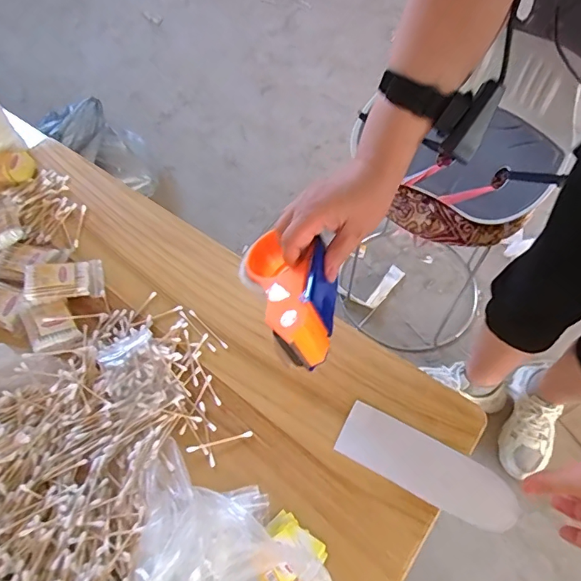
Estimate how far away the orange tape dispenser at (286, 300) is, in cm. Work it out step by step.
Endpoints: (257, 238), (325, 359)
Actual size ≈ 13.9 cm
Apparent size = √((325 - 257)² + (359 - 238)²) = 139 px
Focal length ≈ 460 px
Distance = focal length × actual size / apparent size = 460 × 13.9 / 139 = 46.0 cm
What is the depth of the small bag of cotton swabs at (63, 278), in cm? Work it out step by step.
Endpoints: (23, 284), (104, 278)
Actual size ≈ 10.5 cm
Apparent size = √((104 - 23)² + (284 - 278)²) = 81 px
Distance = focal length × actual size / apparent size = 460 × 10.5 / 81 = 59.6 cm
